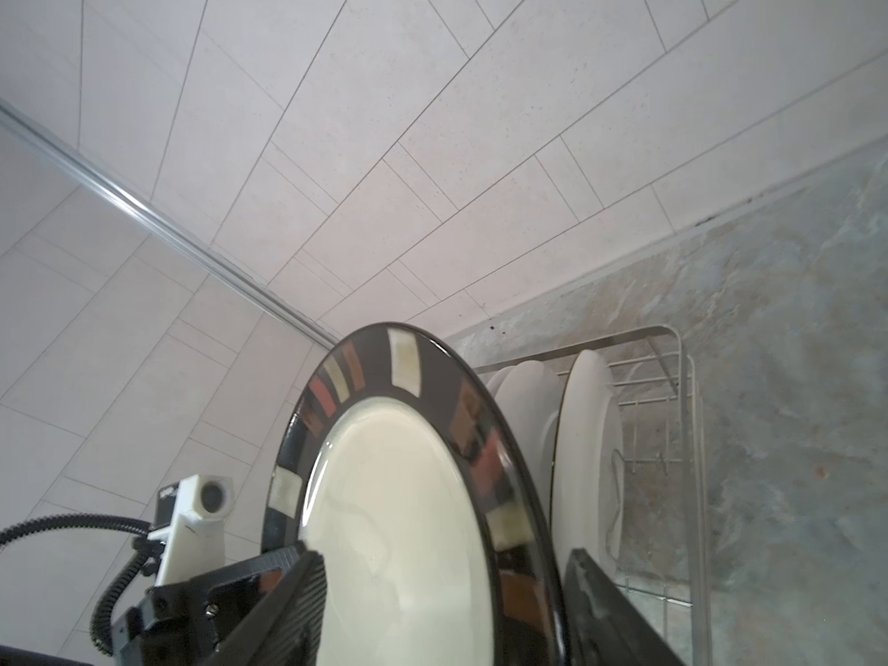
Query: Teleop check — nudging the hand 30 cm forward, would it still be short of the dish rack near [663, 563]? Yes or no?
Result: no
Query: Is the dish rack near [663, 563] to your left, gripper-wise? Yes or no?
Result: no
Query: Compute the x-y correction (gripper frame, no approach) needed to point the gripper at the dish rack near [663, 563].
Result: 20.1 cm right, 21.8 cm down
